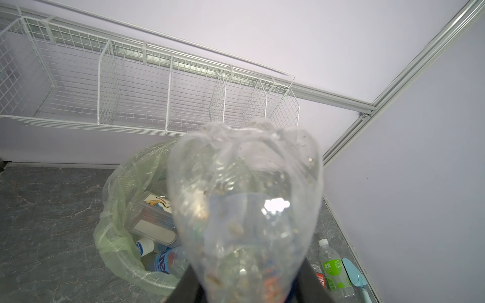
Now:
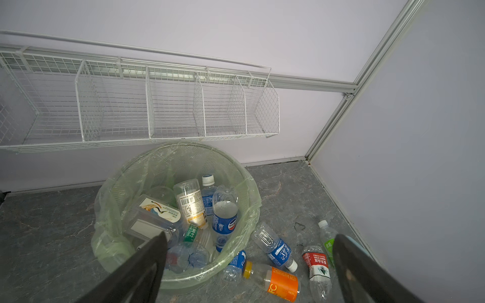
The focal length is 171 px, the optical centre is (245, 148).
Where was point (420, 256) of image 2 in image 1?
[421, 292]
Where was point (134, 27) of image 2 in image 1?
[166, 14]
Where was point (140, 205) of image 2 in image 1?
[145, 200]
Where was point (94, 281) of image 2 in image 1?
[85, 268]
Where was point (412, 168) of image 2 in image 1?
[423, 200]
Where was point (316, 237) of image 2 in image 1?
[315, 255]
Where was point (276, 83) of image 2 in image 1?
[297, 92]
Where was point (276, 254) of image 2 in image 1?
hidden
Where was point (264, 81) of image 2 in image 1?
[285, 89]
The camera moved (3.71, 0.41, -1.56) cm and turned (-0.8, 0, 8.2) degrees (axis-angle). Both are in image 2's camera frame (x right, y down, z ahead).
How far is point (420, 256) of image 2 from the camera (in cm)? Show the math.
Match in image 1: (421, 292)
Lens distortion: small, but non-square pixels can throw off triangulation
Depth by eye: about 57.7 cm
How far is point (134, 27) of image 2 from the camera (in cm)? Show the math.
Match in image 1: (166, 14)
Lens distortion: small, but non-square pixels can throw off triangulation
Depth by eye: about 36.0 cm
